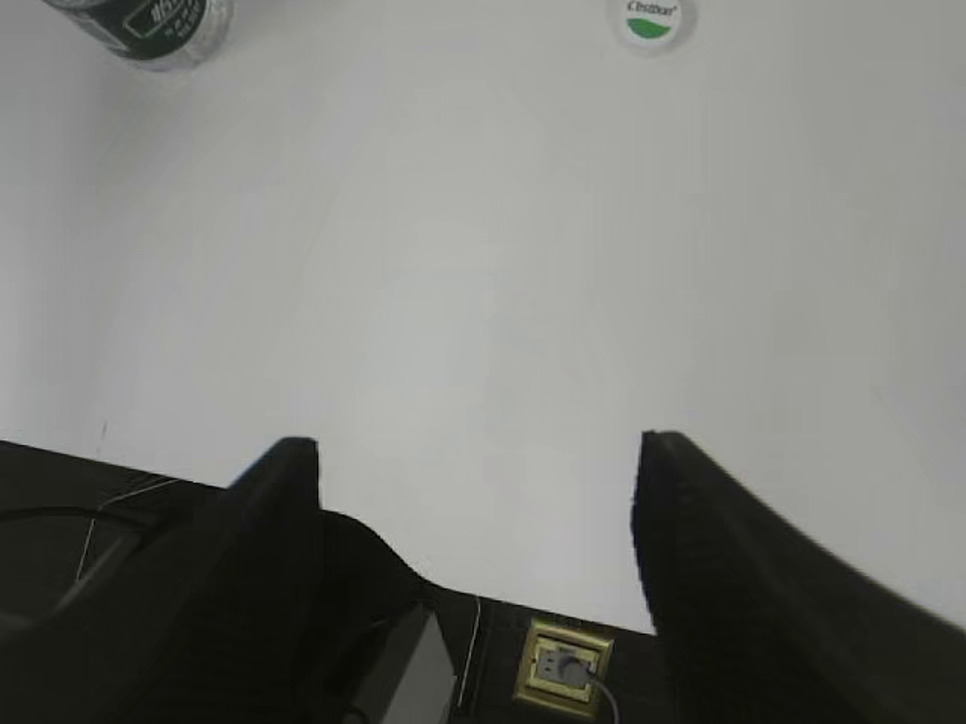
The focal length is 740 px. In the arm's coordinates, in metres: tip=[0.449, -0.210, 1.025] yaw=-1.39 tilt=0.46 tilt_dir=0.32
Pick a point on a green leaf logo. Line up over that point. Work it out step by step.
Green leaf logo: pixel (645, 29)
Spot straight below the gripper: (503, 396)
Offset right in the image ≈ 0.073 m
Offset up in the image ≈ 0.189 m
Image right, in the arm's axes = (cos(yaw), sin(yaw)) = (cos(-1.39), sin(-1.39)) = (0.180, -0.984)
Image up, in the arm's axes = (-sin(yaw), cos(yaw)) = (0.984, 0.180)
Move = offset right × image right + offset up × image up = 0.073 × (0.180, -0.984) + 0.189 × (0.984, 0.180) = (0.199, -0.038) m
New position = tip + move = (0.449, -0.210) + (0.199, -0.038) = (0.648, -0.248) m
Length of the move = √(0.199² + (-0.038)²) = 0.203 m
Lined up before moving (within 0.02 m)? 0.203 ≥ 0.02, so no
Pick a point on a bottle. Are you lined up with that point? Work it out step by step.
Bottle: pixel (156, 33)
Spot straight below the gripper: (503, 396)
Offset right in the image ≈ -0.175 m
Offset up in the image ≈ 0.183 m
Image right, in the arm's axes = (cos(yaw), sin(yaw)) = (cos(-1.39), sin(-1.39)) = (0.180, -0.984)
Image up, in the arm's axes = (-sin(yaw), cos(yaw)) = (0.984, 0.180)
Move = offset right × image right + offset up × image up = -0.175 × (0.180, -0.984) + 0.183 × (0.984, 0.180) = (0.149, 0.205) m
New position = tip + move = (0.449, -0.210) + (0.149, 0.205) = (0.598, -0.005) m
Length of the move = √(0.149² + 0.205²) = 0.253 m
Lined up (within 0.02 m)? 0.253 ≥ 0.02, so no
